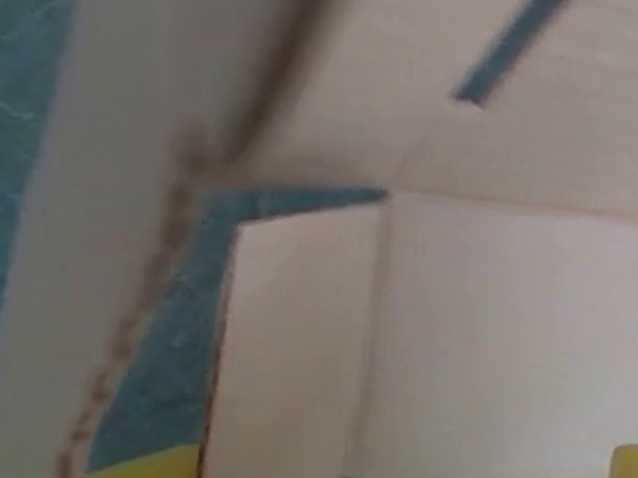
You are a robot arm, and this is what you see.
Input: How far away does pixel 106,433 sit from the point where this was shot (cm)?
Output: about 15.5 centimeters
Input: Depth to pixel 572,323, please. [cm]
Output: about 13.3 centimeters
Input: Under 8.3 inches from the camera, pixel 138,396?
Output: yes
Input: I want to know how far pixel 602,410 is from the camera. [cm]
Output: about 13.9 centimeters
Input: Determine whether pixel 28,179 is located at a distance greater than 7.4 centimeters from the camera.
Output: yes
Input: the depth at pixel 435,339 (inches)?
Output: about 4.9 inches
